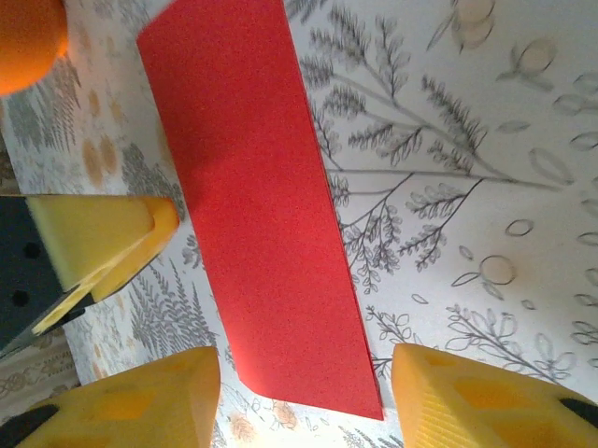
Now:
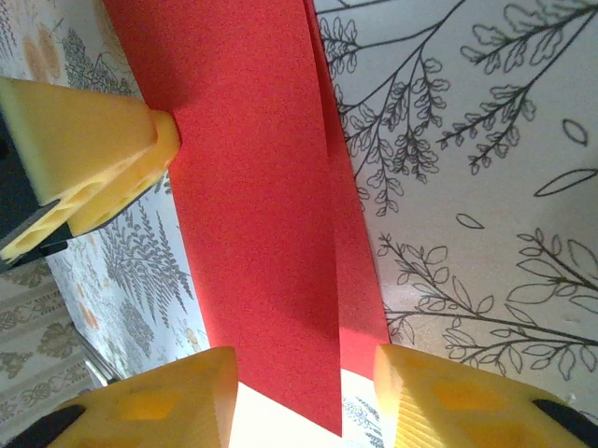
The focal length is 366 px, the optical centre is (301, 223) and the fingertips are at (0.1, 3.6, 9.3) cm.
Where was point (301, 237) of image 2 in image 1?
[310, 303]
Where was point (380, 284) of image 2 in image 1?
[368, 339]
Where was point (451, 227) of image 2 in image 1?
[409, 302]
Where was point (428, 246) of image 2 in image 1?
[397, 314]
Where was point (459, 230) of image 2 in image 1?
[414, 304]
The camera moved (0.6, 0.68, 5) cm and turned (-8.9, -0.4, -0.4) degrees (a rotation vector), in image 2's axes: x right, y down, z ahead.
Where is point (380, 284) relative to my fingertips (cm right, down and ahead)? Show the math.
Match in image 1: (368, 339)
Lens distortion: small, but the point shifts too little to triangulate reliably
Depth ≈ 9.7 cm
Right of the camera = (x − centre x) × depth ÷ focal length = (380 − 301) × 9.7 ÷ 366 = 2.1 cm
Down from the camera = (y − centre y) × depth ÷ focal length = (284 − 223) × 9.7 ÷ 366 = 1.6 cm
From the fingertips = (right, down, depth) − fingertips = (2.1, 1.6, 9.7) − (0.1, 3.6, 9.3) = (2.0, -2.0, 0.4) cm
Is that point where the fingertips would close? maybe
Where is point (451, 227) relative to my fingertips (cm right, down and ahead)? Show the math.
Match in image 1: (409, 302)
Lens distortion: small
Without the rotation = (409, 302) rotated by (8.9, 0.4, 0.4) degrees = (409, 245)
Parallax in x = 409 − 451 = -42 px
Pixels from centre = 409 − 301 = 108 px
Depth = (focal length × move right − pixels from centre × move ahead) ÷ parallax = (366 × 0.6 − 108 × 5) ÷ (-42) = (219.6 − 540) ÷ (-42) = -320.4 ÷ (-42) = 7.6 cm
Right of the camera = (x − centre x) × depth ÷ focal length = (451 − 301) × 7.6 ÷ 366 = 3.1 cm
Down from the camera = (y − centre y) × depth ÷ focal length = (227 − 223) × 7.6 ÷ 366 = 0.1 cm
From the fingertips = (right, down, depth) − fingertips = (3.1, 0.1, 7.6) − (0.1, 3.6, 9.3) = (3.0, -3.5, -1.7) cm
Is that point where the fingertips would close? no
